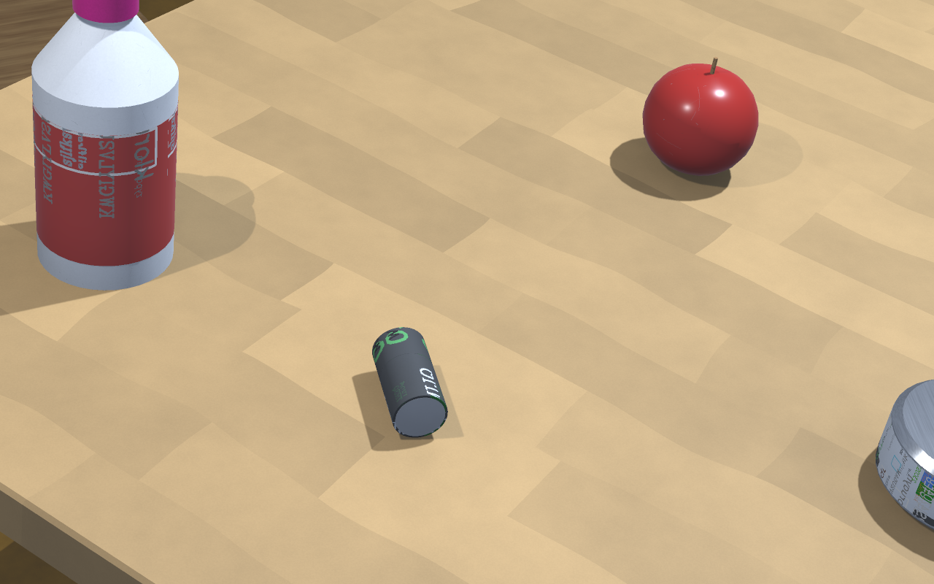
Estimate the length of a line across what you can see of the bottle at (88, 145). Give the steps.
Physical size ≈ 6.7 cm
Endpoints: (33, 145), (176, 145)
Size in the image = 176 − 33 = 143 px
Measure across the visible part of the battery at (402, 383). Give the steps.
Physical size ≈ 2.5 cm
Endpoints: (383, 390), (435, 373)
Size in the image = √((435 − 383)² + (390 − 373)²) = 55 px
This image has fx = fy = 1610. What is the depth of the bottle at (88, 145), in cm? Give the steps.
Depth = focal length × physical size / size in the image = 1610 × 6.7 / 143 = 75.4 cm
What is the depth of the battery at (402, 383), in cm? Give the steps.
Depth = focal length × physical size / size in the image = 1610 × 2.5 / 55 = 73.2 cm
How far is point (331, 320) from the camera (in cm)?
80.4
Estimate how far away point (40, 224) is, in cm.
79.3
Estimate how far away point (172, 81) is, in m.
0.759
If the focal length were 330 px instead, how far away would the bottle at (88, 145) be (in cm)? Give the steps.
Depth = focal length × physical size / size in the image = 330 × 6.7 / 143 = 15.5 cm
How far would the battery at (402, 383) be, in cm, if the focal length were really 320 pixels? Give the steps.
Depth = focal length × physical size / size in the image = 320 × 2.5 / 55 = 14.5 cm
